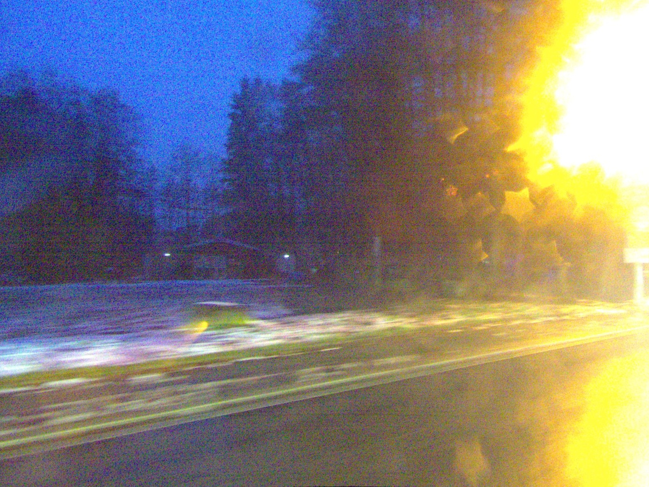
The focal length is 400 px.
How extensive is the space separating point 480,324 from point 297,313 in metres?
4.27

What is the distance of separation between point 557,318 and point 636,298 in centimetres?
525

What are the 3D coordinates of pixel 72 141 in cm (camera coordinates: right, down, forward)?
(-2139, -831, 3544)

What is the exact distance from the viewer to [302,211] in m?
31.0

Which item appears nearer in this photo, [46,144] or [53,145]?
[46,144]

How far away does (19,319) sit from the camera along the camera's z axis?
32.2ft

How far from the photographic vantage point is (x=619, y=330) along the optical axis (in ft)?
24.5

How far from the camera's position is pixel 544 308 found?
942cm

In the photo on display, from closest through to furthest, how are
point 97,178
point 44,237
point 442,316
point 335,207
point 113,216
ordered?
point 442,316 → point 335,207 → point 44,237 → point 97,178 → point 113,216

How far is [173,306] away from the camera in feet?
38.6

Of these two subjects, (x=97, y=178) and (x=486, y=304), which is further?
(x=97, y=178)

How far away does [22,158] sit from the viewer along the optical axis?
3257cm

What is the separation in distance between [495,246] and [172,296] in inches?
469

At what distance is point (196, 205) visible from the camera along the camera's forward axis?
4646 cm

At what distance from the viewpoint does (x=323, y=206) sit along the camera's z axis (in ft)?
90.7

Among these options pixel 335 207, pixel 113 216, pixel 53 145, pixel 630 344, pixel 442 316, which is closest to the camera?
pixel 442 316

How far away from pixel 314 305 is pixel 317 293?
364cm

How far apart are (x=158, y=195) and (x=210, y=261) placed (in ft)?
58.3

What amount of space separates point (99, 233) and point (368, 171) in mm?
36763

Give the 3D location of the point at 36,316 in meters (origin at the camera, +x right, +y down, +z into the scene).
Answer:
(-6.94, 1.70, 10.07)

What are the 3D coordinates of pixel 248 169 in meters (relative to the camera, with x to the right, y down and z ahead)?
(-8.56, -8.09, 46.03)

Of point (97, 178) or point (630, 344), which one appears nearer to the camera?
point (630, 344)

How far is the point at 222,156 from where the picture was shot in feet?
141
